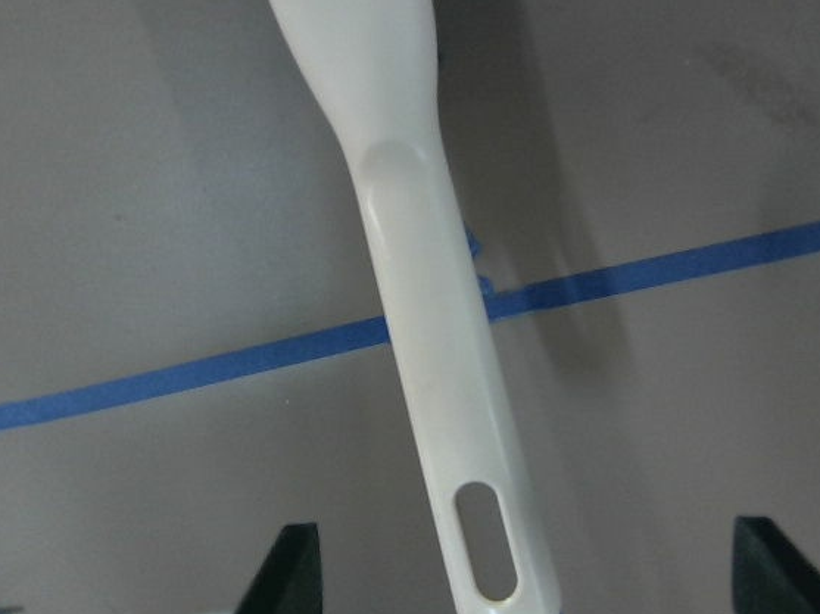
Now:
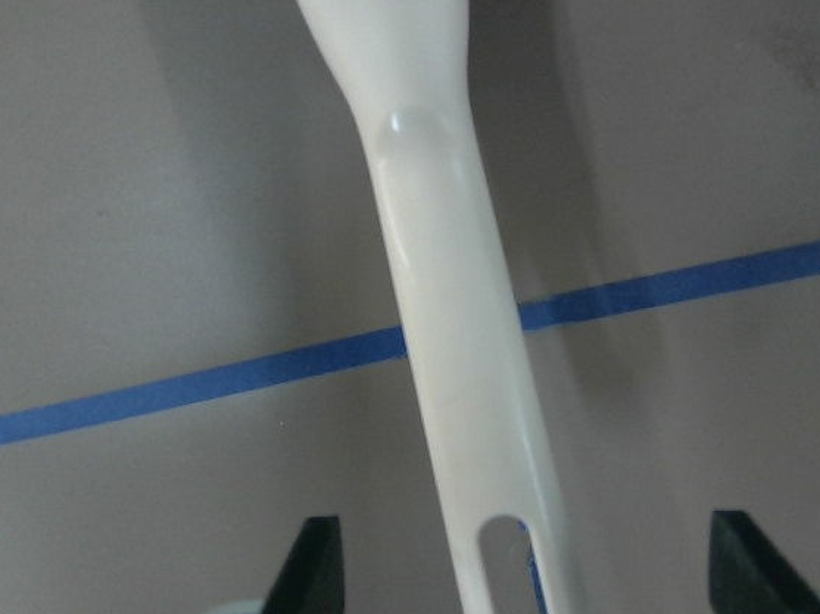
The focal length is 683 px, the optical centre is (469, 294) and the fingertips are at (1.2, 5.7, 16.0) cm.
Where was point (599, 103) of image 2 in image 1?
[562, 114]
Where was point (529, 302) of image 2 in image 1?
[505, 291]
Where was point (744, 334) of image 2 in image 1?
[698, 319]
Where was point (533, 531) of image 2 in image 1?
[500, 495]
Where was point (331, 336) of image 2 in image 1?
[330, 324]
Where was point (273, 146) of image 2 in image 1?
[271, 156]
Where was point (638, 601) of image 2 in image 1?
[610, 554]
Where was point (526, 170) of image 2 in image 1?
[498, 175]
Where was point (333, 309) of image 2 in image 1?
[330, 301]
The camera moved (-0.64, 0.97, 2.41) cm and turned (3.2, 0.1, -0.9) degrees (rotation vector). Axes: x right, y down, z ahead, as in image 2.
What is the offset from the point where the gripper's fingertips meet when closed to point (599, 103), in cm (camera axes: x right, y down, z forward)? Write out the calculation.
Same point in image 1: (562, 114)
Lens distortion: small
Corrected for the turn = (562, 114) rotated by (-3.2, -0.1, 0.9) degrees = (562, 156)
Disparity in y = 156 - 103 = 53 px
Pixels from centre = 156 - 294 = -138 px
Depth = (focal length × move down - pixels from centre × move ahead) / disparity = (683 × 0.97 - (-138) × 2.41) / 53 = (662.51 - (-332.58)) / 53 = 995.09 / 53 = 18.8 cm
Right of the camera = (x - centre x) × depth / focal length = (599 - 469) × 18.8 / 683 = 3.6 cm
Down from the camera = (y - centre y) × depth / focal length = (103 - 294) × 18.8 / 683 = -5.3 cm
Offset = (right, down, depth) - fingertips = (3.6, -5.3, 18.8) - (1.2, 5.7, 16.0) = (2.4, -11.0, 2.8) cm
Between the fingers? no
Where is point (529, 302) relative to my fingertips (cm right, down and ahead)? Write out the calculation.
Same point in image 1: (505, 291)
Lens distortion: small
Corrected for the turn = (505, 291) rotated by (-3.2, -0.1, 0.9) degrees = (504, 330)
Disparity in y = 330 - 302 = 28 px
Pixels from centre = 330 - 294 = 36 px
Depth = (focal length × move down - pixels from centre × move ahead) / disparity = (683 × 0.97 - 36 × 2.41) / 28 = (662.51 - 86.76) / 28 = 575.75 / 28 = 20.6 cm
Right of the camera = (x - centre x) × depth / focal length = (529 - 469) × 20.6 / 683 = 1.8 cm
Down from the camera = (y - centre y) × depth / focal length = (302 - 294) × 20.6 / 683 = 0.2 cm
Offset = (right, down, depth) - fingertips = (1.8, 0.2, 20.6) - (1.2, 5.7, 16.0) = (0.6, -5.5, 4.6) cm
Between the fingers? no
